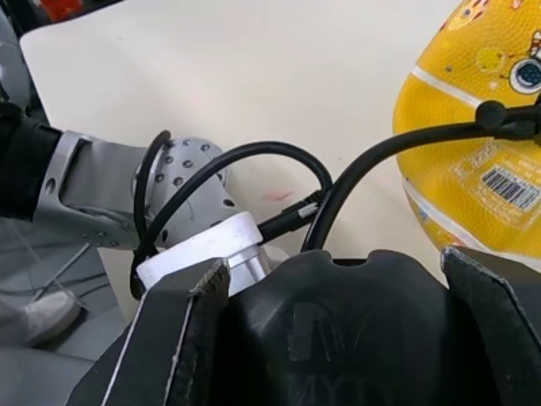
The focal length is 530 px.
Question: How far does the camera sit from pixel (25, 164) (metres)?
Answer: 0.29 metres.

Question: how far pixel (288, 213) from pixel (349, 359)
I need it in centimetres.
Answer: 15 centimetres.

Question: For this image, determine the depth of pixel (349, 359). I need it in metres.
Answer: 0.07 metres.

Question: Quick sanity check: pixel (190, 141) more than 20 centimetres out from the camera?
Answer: Yes.

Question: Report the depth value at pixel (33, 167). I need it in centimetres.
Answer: 29 centimetres.

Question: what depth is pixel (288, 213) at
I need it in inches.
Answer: 9 inches.

